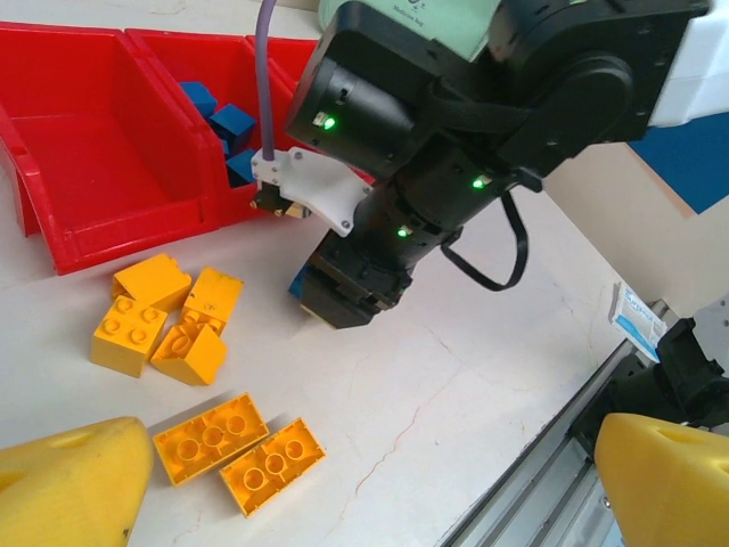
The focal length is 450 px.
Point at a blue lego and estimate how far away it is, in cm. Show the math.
Position in the image: (206, 97)
Edges: (191, 82), (213, 113)
Span in the image = sqrt((213 - 191)**2 + (113 - 82)**2) = 38 px
Actual span ~ 3.5 cm
Depth = focal length * actual span / span in the image = 450 * 3.5 / 38 = 41.4 cm
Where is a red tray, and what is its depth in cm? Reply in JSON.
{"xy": [112, 162], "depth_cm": 37.9}
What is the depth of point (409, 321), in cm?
43.4
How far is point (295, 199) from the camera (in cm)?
28.6
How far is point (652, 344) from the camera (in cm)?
62.4
